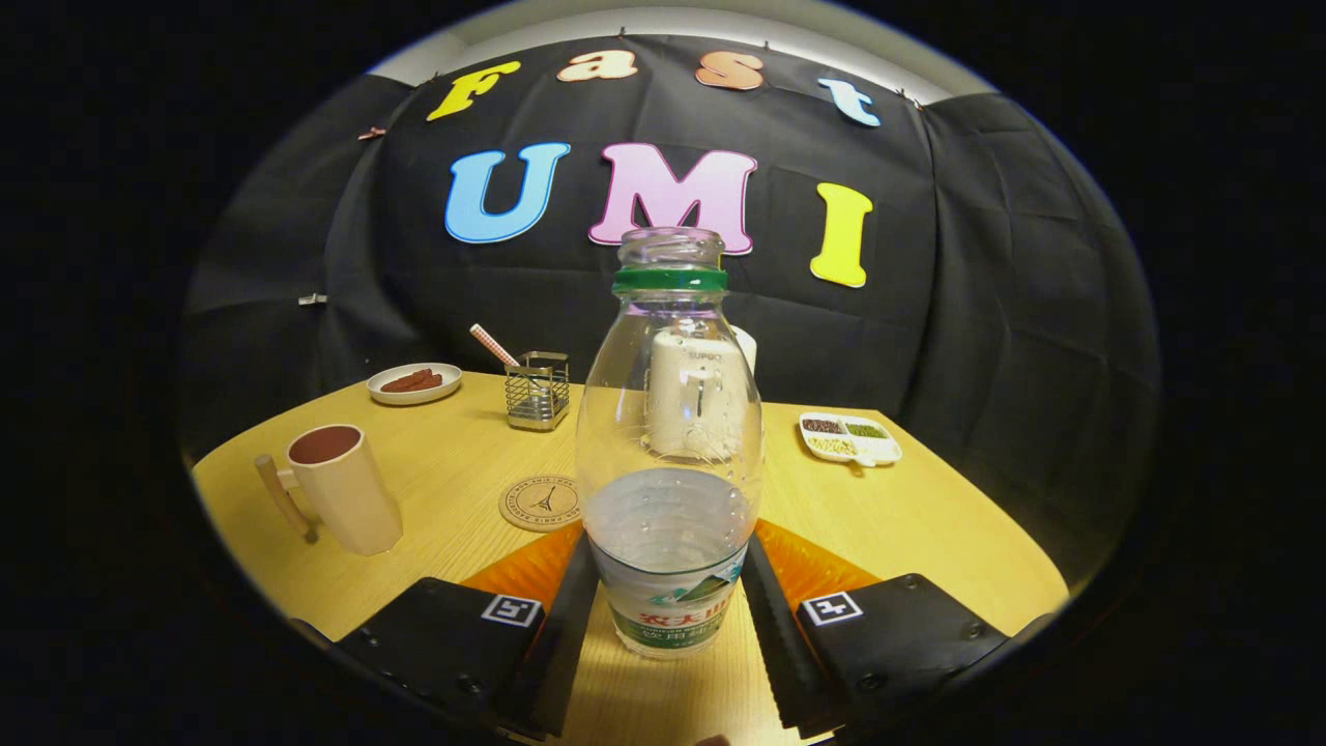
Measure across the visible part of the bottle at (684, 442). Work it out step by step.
Real size ≈ 5.8 cm
Edge pixels: (577, 442), (762, 442)
Apparent size = 762 - 577 = 185 px
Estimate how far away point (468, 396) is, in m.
0.547
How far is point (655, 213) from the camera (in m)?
0.623
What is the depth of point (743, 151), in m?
0.582
